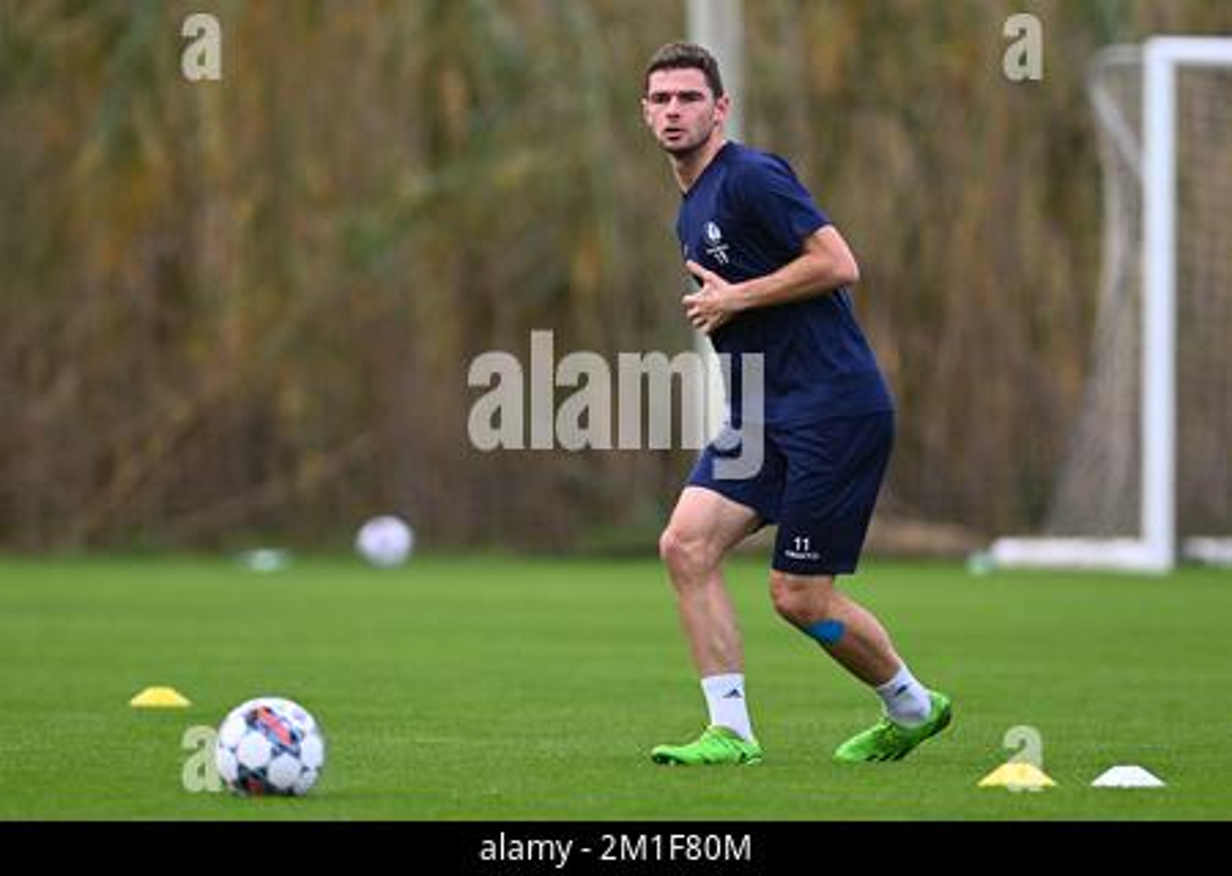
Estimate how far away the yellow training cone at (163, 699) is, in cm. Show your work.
Endpoints: (128, 702), (191, 702)
True size ~ 24.4 cm
Apparent size = 191 - 128 = 63 px
Focal length ~ 5960 px
Distance = focal length * true size / apparent size = 5960 * 24.4 / 63 = 2308.3 cm
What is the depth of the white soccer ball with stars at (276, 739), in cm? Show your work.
Endpoints: (214, 745), (325, 745)
True size ~ 31.1 cm
Apparent size = 325 - 214 = 111 px
Distance = focal length * true size / apparent size = 5960 * 31.1 / 111 = 1669.9 cm
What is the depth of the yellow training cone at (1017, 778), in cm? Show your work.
Endpoints: (978, 782), (1056, 782)
True size ~ 23.0 cm
Apparent size = 1056 - 978 = 78 px
Distance = focal length * true size / apparent size = 5960 * 23.0 / 78 = 1757.4 cm
